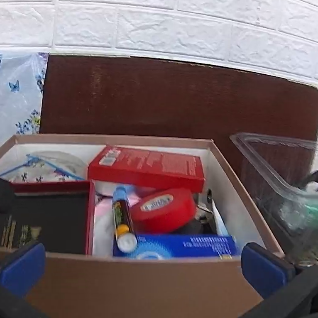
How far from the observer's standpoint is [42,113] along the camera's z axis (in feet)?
1.50

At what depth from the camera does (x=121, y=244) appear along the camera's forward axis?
23.6cm

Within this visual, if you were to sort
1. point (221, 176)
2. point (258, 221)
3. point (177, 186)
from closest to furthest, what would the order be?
point (258, 221) → point (177, 186) → point (221, 176)

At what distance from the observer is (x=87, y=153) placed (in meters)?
0.44

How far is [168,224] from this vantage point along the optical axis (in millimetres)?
283

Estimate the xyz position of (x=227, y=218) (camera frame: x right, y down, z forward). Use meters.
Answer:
(0.078, 0.068, 0.343)

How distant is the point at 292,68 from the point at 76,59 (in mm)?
396

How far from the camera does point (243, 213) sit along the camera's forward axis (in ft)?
1.01

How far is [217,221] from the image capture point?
1.063 feet

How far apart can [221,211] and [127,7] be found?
34.9 cm

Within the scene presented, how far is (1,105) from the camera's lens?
44.4 cm

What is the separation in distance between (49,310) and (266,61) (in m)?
0.52

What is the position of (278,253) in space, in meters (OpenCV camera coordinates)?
(0.097, 0.074, 0.227)

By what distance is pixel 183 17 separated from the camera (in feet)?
1.59

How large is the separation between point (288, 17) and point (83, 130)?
430 millimetres

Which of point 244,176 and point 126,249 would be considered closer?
point 126,249
